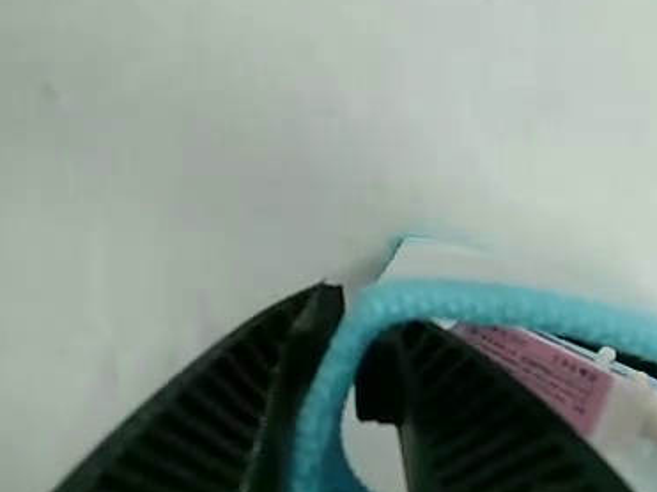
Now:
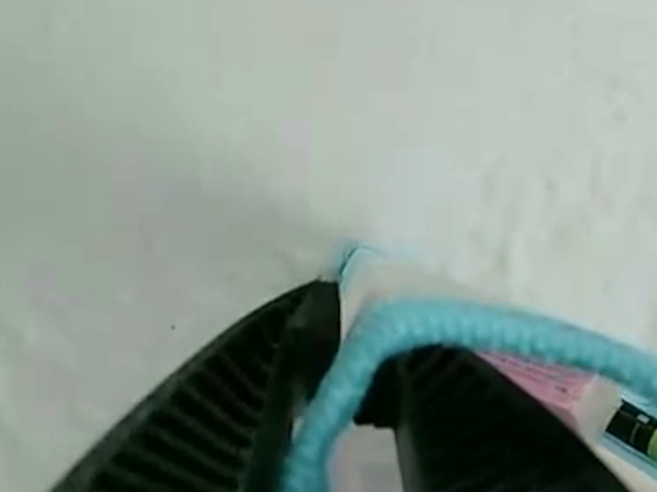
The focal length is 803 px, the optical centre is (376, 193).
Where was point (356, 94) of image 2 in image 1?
[599, 218]
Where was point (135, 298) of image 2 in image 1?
hidden
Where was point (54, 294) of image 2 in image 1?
hidden
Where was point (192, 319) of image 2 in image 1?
hidden
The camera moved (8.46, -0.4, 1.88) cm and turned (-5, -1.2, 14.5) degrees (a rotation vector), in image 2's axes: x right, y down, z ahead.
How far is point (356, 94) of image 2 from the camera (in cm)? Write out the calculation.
Match in image 1: (599, 218)
Lens distortion: small
With the camera's turn undone = (599, 218) rotated by (5, 1.2, -14.5) degrees = (608, 89)
Parallax in x = 608 - 356 = 252 px
Pixels from centre = 608 - 376 = 232 px
Depth = (focal length * move right - pixels from centre * move ahead) / parallax = (803 * 8.46 - 232 * 1.88) / 252 = (6793.38 - 436.16) / 252 = 6357.22 / 252 = 25.2 cm
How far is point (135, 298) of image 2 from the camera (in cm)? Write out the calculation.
Match in image 1: hidden, so can't triangulate
Depth by eye ≈ 25.5 cm
